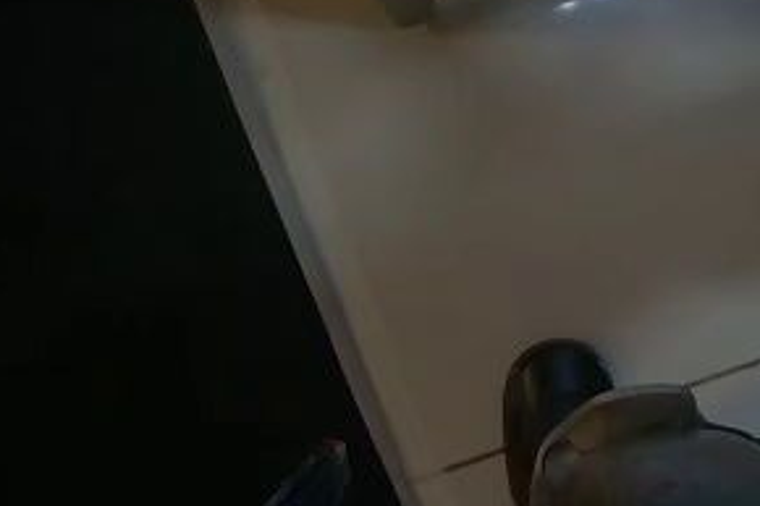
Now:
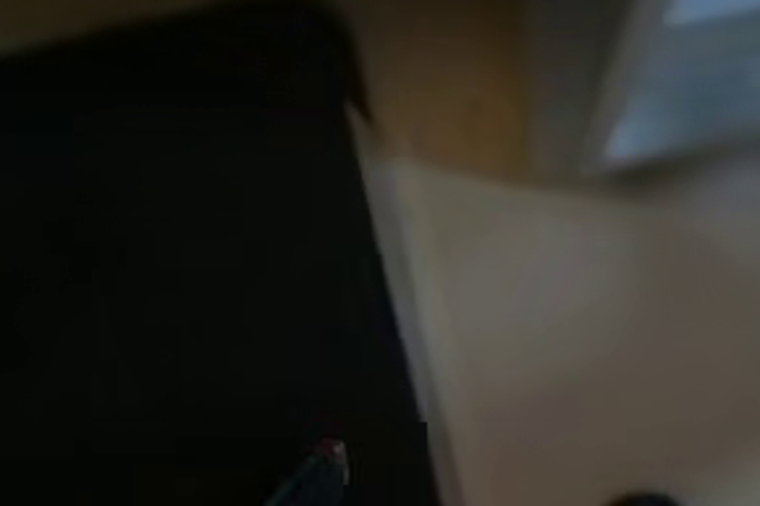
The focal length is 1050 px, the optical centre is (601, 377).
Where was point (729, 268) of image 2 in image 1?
[614, 93]
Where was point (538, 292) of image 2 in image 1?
[414, 142]
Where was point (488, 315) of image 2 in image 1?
[365, 174]
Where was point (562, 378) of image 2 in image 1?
[452, 232]
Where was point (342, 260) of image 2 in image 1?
[197, 132]
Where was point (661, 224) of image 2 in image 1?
[535, 53]
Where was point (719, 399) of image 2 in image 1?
[619, 234]
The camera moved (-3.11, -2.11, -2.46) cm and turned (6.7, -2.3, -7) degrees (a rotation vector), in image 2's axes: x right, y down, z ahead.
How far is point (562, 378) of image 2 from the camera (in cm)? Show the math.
Match in image 1: (452, 232)
Lens distortion: small
With the camera's turn undone = (452, 232) rotated by (-6.7, 2.3, 7) degrees = (507, 342)
Parallax in x = 507 − 562 = -55 px
Pixels from centre = 507 − 601 = -94 px
Depth = (focal length × move right − pixels from centre × move ahead) / parallax = (1050 × (-3.11) − (-94) × (-2.46)) / (-55) = (-3265.5 − 231.24) / (-55) = -3496.74 / (-55) = 63.6 cm
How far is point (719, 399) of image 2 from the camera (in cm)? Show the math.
Match in image 1: (619, 234)
Lens distortion: small
With the camera's turn undone = (619, 234) rotated by (-6.7, 2.3, 7) degrees = (671, 363)
Parallax in x = 671 − 719 = -48 px
Pixels from centre = 671 − 601 = 70 px
Depth = (focal length × move right − pixels from centre × move ahead) / parallax = (1050 × (-3.11) − 70 × (-2.46)) / (-48) = (-3265.5 − (-172.2)) / (-48) = -3093.3 / (-48) = 64.4 cm
